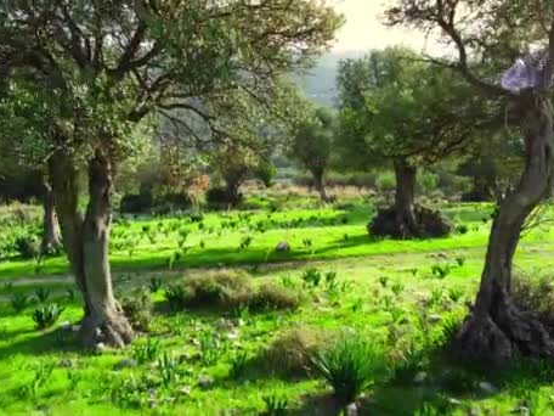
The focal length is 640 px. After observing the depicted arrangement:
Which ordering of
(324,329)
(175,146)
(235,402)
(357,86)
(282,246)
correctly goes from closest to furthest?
(235,402) → (324,329) → (175,146) → (282,246) → (357,86)

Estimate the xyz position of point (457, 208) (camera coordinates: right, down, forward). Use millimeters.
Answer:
(11791, 41, 41449)

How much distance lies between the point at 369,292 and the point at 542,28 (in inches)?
285

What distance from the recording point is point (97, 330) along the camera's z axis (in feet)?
38.1

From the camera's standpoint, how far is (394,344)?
37.6 feet

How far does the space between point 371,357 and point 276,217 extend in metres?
27.5

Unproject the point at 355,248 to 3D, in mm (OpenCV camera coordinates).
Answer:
(2883, 1497, 23380)

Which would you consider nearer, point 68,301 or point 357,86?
point 68,301

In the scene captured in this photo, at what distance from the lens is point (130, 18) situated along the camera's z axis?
10.7 m

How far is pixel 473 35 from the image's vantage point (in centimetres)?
1167

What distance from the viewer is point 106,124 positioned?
990 centimetres

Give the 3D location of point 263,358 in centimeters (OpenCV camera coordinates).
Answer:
(-23, 252, 1068)

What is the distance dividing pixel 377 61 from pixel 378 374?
32.6 metres

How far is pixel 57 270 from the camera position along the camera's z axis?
2072cm

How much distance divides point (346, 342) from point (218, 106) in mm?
6481

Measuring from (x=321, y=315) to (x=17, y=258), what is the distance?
581 inches

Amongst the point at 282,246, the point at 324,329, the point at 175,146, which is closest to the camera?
the point at 324,329

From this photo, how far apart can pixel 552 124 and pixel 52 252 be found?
1906 cm

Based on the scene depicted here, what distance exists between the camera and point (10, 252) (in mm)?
25289

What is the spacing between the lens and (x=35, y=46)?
1064cm

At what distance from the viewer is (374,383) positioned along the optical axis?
9.77 m

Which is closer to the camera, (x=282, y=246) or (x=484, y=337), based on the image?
(x=484, y=337)

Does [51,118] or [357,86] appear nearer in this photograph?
[51,118]
